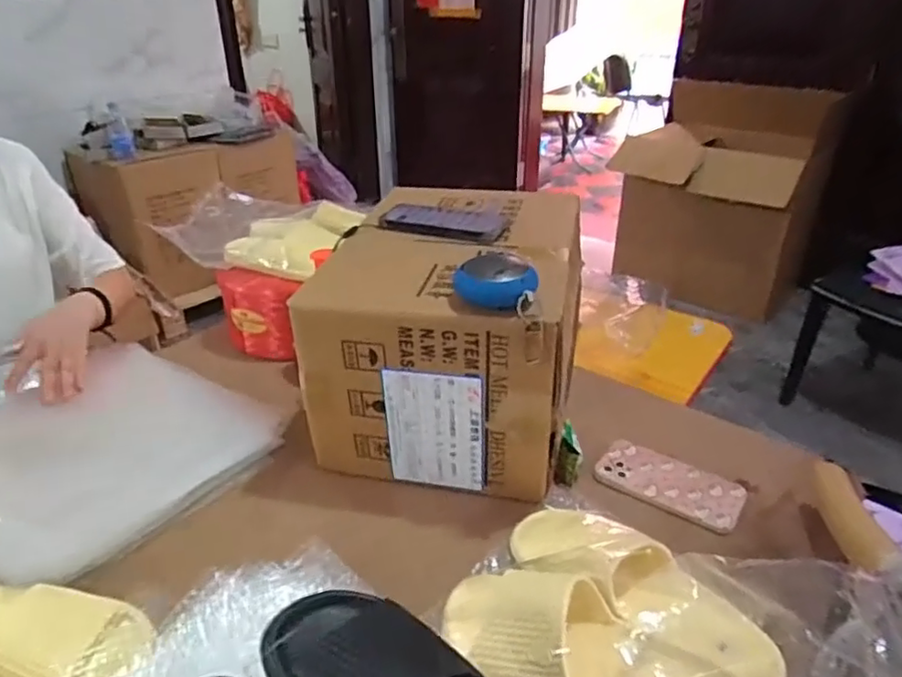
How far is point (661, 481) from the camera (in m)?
0.733
